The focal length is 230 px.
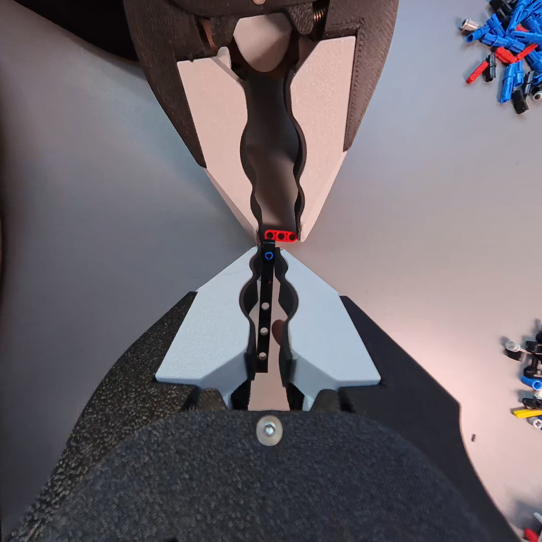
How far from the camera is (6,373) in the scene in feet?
0.554

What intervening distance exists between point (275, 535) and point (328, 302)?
6.6 cm

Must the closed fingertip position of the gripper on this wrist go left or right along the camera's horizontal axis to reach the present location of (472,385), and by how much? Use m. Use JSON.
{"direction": "right", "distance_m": 0.159}

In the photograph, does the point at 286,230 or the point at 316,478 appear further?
the point at 286,230

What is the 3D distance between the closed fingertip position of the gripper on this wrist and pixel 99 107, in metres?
0.156

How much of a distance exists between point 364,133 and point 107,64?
0.186 m

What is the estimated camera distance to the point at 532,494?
0.610 ft

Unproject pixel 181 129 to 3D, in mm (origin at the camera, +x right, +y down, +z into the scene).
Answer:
(-41, -64, 103)

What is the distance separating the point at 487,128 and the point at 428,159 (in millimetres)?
48

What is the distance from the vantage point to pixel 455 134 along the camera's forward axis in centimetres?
16.6

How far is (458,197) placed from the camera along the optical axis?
0.169 metres

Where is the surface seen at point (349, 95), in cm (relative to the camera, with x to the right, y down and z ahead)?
(3.3, -7.4, 9.6)

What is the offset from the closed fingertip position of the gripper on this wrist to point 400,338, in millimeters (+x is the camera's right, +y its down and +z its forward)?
(100, 66, 22)

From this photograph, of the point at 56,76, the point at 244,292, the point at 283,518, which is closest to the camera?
the point at 283,518

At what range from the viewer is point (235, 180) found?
0.120 m

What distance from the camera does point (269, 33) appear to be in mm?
97

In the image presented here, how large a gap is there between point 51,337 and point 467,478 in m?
0.236

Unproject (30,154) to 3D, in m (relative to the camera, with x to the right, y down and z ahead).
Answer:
(-0.169, -0.082, 0.160)

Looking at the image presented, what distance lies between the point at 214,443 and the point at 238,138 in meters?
0.114

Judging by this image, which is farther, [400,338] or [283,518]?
[400,338]

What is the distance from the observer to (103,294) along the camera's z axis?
0.549 ft

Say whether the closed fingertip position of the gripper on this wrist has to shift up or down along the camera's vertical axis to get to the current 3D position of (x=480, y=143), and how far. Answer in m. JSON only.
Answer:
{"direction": "up", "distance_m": 0.079}

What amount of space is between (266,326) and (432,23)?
0.240 meters

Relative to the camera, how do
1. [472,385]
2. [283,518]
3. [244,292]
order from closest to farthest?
[283,518]
[244,292]
[472,385]

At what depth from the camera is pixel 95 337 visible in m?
0.169

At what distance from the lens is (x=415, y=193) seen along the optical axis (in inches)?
6.62

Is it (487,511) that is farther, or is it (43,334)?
(43,334)
